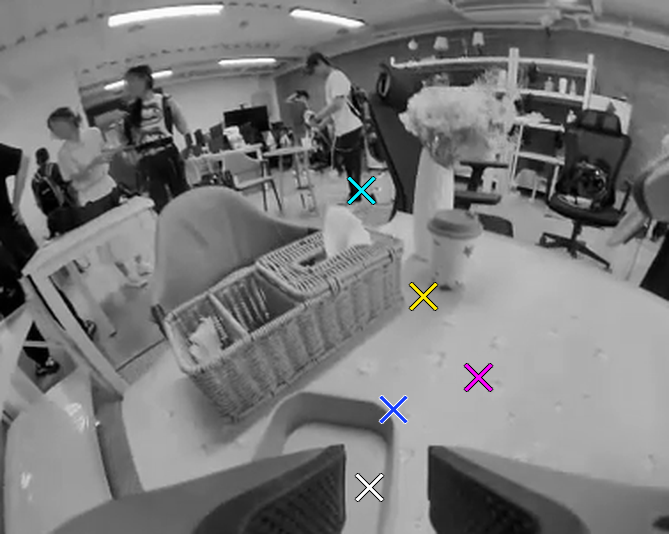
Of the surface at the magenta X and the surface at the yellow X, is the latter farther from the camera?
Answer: Yes
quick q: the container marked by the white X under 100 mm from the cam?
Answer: No
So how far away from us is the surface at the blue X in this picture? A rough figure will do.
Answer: 255 mm
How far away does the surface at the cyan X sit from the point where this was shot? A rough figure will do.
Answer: 3545 mm
